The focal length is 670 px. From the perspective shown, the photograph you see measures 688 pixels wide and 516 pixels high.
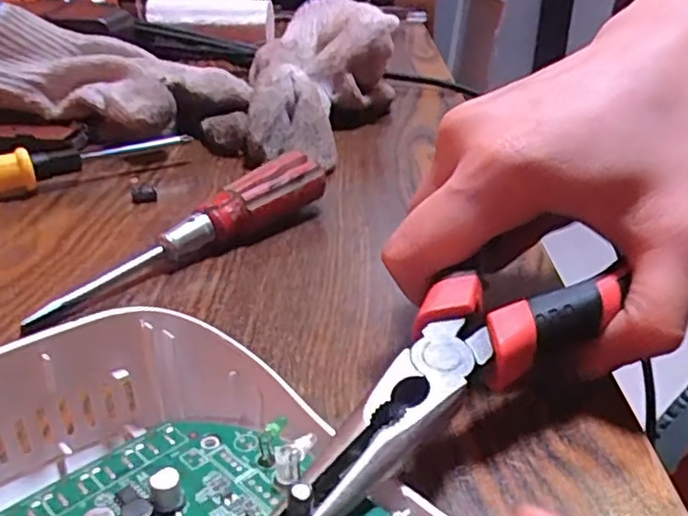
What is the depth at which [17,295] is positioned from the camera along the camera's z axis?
0.787 feet

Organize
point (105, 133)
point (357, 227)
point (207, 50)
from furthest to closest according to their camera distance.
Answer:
1. point (207, 50)
2. point (105, 133)
3. point (357, 227)

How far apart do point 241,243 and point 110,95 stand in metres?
0.159

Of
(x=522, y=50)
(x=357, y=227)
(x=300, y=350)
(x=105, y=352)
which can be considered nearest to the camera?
(x=105, y=352)

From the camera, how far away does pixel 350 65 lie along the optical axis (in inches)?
16.06

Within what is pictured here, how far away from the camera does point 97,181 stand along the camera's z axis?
1.117 ft

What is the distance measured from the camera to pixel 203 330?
0.168m

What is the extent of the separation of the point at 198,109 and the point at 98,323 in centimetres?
25.3

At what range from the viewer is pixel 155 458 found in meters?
0.153

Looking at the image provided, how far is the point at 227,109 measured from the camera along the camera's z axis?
395 millimetres

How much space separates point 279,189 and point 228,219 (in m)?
0.028

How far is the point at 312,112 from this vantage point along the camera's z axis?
372 millimetres

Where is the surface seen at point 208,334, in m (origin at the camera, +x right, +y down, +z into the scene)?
(-0.034, 0.019, 0.168)

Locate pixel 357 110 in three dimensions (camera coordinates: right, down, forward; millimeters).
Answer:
(8, -93, 425)

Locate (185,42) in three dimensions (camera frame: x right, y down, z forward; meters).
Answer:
(-0.126, -0.172, 0.535)

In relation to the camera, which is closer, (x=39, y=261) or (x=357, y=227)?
(x=39, y=261)

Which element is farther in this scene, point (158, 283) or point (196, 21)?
point (196, 21)

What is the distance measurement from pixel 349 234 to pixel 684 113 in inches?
5.50

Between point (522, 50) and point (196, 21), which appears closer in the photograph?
point (196, 21)

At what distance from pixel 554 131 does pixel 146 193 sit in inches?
7.86

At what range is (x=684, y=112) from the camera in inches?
7.57

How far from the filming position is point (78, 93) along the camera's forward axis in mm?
382
